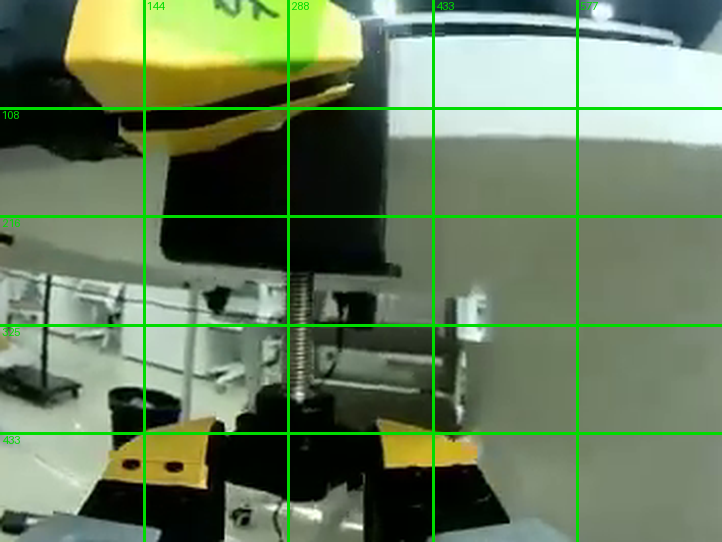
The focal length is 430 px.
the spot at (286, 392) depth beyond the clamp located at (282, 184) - 2cm
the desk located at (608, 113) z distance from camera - 7cm
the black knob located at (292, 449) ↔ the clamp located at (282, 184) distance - 6cm
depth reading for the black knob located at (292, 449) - 10cm
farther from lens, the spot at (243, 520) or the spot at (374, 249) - the spot at (243, 520)
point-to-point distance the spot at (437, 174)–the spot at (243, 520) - 120cm
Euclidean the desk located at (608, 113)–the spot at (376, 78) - 5cm
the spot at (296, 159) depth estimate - 8cm
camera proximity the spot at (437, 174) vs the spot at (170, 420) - the spot at (437, 174)
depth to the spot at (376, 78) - 8cm
